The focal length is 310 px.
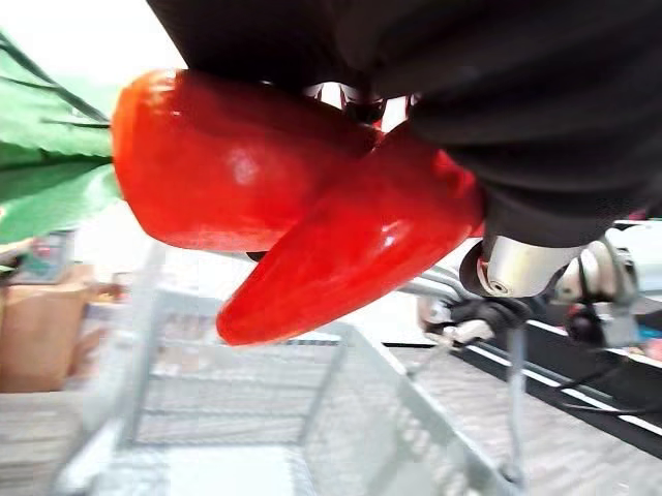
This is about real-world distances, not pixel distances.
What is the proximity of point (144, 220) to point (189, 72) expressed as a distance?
3.8cm

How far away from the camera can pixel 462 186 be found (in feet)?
0.258

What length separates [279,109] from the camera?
0.257ft

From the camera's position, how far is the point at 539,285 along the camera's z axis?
9.9 cm

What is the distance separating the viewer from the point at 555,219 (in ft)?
0.215

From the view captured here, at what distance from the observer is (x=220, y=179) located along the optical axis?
75 mm

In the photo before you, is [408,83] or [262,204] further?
[262,204]

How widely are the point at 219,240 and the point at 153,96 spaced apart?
36mm

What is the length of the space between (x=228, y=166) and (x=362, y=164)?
1.32 inches

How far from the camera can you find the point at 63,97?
4.28 inches

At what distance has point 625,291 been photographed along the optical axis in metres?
0.250

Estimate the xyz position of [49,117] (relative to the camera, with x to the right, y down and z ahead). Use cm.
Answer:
(-9.6, -4.6, 10.2)

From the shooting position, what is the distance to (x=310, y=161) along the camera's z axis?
0.266ft

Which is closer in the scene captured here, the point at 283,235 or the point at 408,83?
the point at 408,83

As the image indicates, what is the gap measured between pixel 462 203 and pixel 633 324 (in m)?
0.299

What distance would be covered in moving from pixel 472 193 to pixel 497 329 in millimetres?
255

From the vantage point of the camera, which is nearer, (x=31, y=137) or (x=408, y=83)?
(x=408, y=83)

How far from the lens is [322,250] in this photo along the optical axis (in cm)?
7.4

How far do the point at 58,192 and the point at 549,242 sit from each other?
13.7cm

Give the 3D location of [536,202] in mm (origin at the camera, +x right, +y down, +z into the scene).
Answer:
(40, -11, 64)

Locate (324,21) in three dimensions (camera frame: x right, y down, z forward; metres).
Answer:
(-0.003, -0.047, 0.063)
